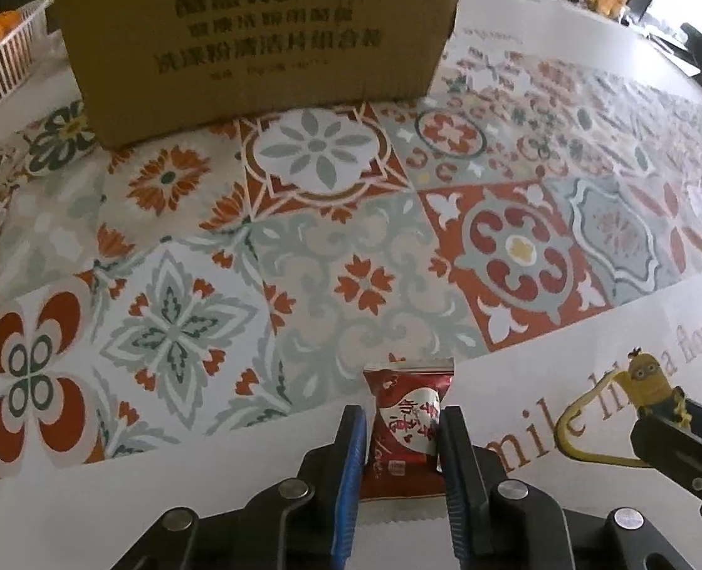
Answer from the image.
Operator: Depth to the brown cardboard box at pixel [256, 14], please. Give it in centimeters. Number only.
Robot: 17.0
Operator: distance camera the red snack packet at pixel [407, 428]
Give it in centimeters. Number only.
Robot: 11.7
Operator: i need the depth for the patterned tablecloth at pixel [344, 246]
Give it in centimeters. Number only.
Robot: 19.4
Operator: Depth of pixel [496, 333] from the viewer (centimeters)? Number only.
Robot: 17.8
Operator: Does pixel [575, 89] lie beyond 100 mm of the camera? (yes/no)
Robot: Yes
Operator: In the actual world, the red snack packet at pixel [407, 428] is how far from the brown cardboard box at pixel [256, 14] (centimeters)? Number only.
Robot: 21.5
